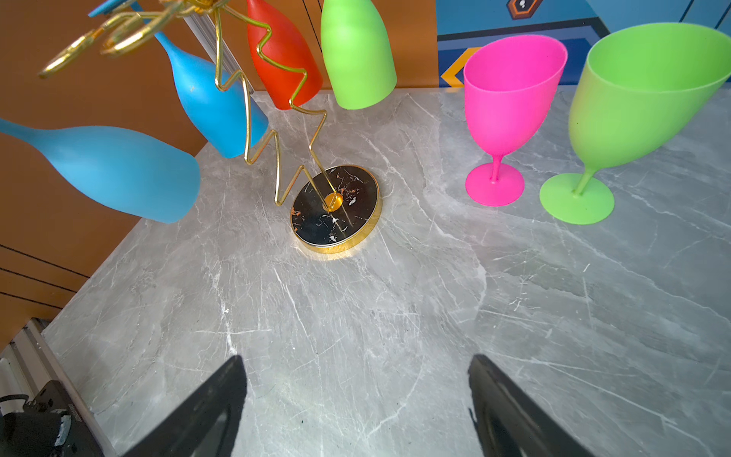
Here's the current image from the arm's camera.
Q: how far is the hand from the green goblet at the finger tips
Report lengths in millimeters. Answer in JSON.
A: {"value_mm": 340}
